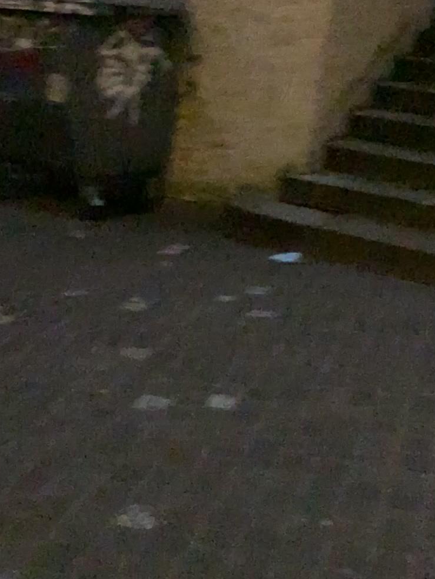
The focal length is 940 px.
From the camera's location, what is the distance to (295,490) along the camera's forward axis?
2.75 metres

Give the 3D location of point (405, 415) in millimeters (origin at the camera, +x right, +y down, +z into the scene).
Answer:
(640, 427, 3224)

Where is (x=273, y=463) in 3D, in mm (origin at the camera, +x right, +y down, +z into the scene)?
(170, 521, 2887)

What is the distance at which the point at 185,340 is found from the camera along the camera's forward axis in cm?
377

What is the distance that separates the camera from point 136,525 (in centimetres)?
256

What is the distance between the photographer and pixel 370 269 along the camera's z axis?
15.3ft

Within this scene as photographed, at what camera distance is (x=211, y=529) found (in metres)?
2.55

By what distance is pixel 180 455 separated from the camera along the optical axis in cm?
291

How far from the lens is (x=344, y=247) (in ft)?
15.8

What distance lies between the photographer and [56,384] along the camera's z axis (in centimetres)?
333

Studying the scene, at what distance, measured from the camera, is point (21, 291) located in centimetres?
418
